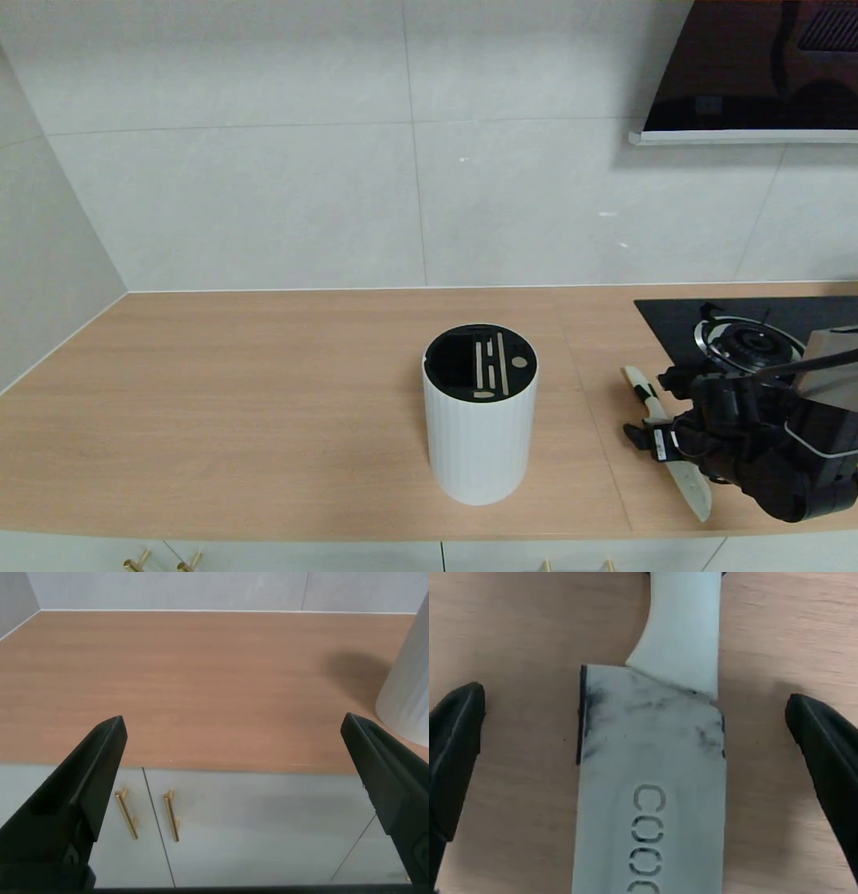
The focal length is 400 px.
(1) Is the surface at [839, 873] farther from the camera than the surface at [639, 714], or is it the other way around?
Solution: The surface at [839, 873].
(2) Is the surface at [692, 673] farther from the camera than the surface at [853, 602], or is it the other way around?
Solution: The surface at [853, 602].
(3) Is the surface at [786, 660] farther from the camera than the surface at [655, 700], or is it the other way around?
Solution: The surface at [786, 660].
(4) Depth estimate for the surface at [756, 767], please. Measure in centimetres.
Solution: 14.2 centimeters.
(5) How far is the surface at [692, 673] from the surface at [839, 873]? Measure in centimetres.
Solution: 8.3 centimeters.
